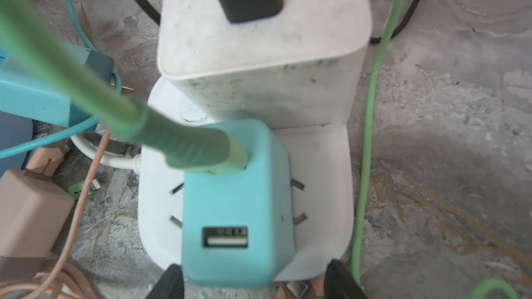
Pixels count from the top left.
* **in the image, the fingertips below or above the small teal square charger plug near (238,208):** below
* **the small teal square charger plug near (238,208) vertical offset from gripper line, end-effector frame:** up: 38 mm
